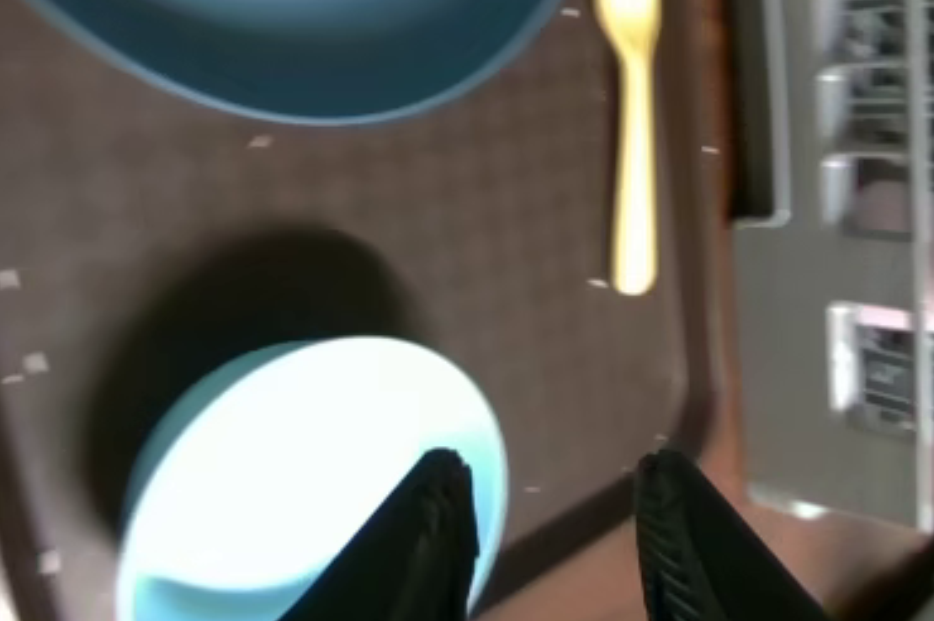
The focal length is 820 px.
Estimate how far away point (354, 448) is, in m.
0.288
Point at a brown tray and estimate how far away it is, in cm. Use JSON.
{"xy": [140, 236], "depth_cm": 24.4}
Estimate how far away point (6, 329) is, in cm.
22.3
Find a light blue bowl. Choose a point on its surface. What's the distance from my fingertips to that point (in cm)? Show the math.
Where the fingertips would meet: at (538, 491), depth ≈ 9.5 cm
Light blue bowl: at (296, 435), depth ≈ 27.4 cm
Forward = object depth - fingertip depth = 27.4 - 9.5 = 17.9 cm
Right of the fingertips ≈ -8.3 cm
Down from the fingertips ≈ 4.5 cm
Total distance = √(forward² + right² + down²) = √(17.9² + (-8.3)² + 4.5²) = 20.2 cm
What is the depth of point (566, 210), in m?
0.350
